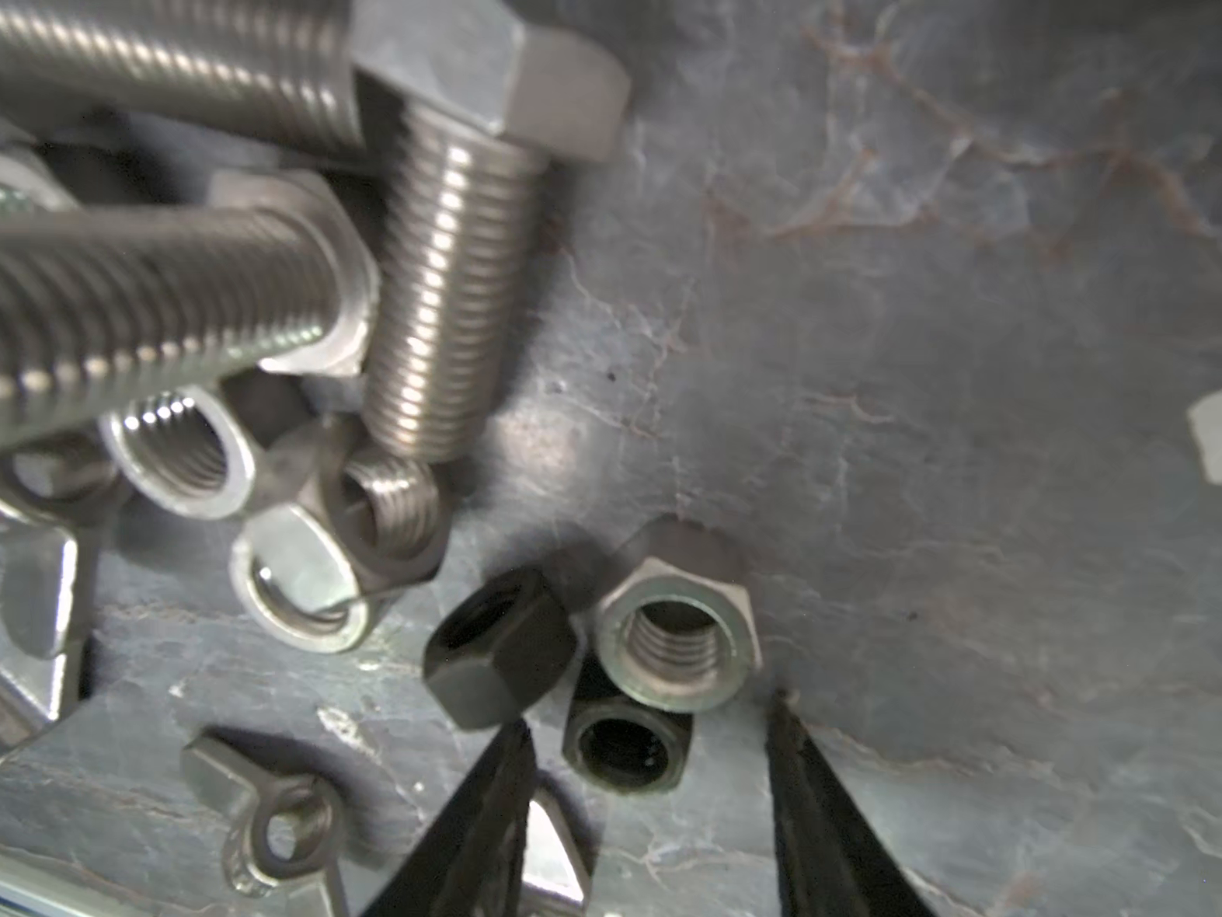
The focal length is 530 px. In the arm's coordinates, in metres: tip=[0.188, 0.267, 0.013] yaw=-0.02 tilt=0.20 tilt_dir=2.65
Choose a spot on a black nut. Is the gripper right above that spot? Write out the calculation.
Black nut: pixel (628, 747)
Going straight down, the gripper lands at: (639, 750)
Gap right in the picture ≈ -0.002 m
Gap up in the picture ≈ 0.002 m
Picture right, in the arm's axes = (cos(yaw), sin(yaw)) = (cos(-0.02), sin(-0.02)) = (1.000, -0.020)
Picture up, in the arm's axes = (-sin(yaw), cos(yaw)) = (0.020, 1.000)
Move = gap right × picture right + gap up × picture up = -0.002 × (1.000, -0.020) + 0.002 × (0.020, 1.000) = (-0.002, 0.002) m
Target = tip + move = (0.188, 0.267) + (-0.002, 0.002) = (0.186, 0.269) m
Length of the move = √((-0.002)² + 0.002²) = 0.003 m
Lined up (within 0.02 m)? 0.003 < 0.02, so yes
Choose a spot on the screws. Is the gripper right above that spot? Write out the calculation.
Screws: pixel (453, 266)
Going straight down, the gripper lands at: (639, 750)
Gap right in the picture ≈ -0.017 m
Gap up in the picture ≈ 0.079 m
Picture right, in the arm's axes = (cos(yaw), sin(yaw)) = (cos(-0.02), sin(-0.02)) = (1.000, -0.020)
Picture up, in the arm's axes = (-sin(yaw), cos(yaw)) = (0.020, 1.000)
Move = gap right × picture right + gap up × picture up = -0.017 × (1.000, -0.020) + 0.079 × (0.020, 1.000) = (-0.015, 0.079) m
Target = tip + move = (0.188, 0.267) + (-0.015, 0.079) = (0.173, 0.346) m
Length of the move = √((-0.015)² + 0.079²) = 0.080 m
Lined up (within 0.02 m)? 0.080 ≥ 0.02, so no
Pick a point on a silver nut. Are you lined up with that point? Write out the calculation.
Silver nut: pixel (674, 639)
Going straight down, the gripper lands at: (639, 750)
Gap right in the picture ≈ 0.006 m
Gap up in the picture ≈ 0.025 m
Picture right, in the arm's axes = (cos(yaw), sin(yaw)) = (cos(-0.02), sin(-0.02)) = (1.000, -0.020)
Picture up, in the arm's axes = (-sin(yaw), cos(yaw)) = (0.020, 1.000)
Move = gap right × picture right + gap up × picture up = 0.006 × (1.000, -0.020) + 0.025 × (0.020, 1.000) = (0.007, 0.025) m
Target = tip + move = (0.188, 0.267) + (0.007, 0.025) = (0.195, 0.292) m
Length of the move = √(0.007² + 0.025²) = 0.026 m
Lined up (within 0.02 m)? 0.026 ≥ 0.02, so no
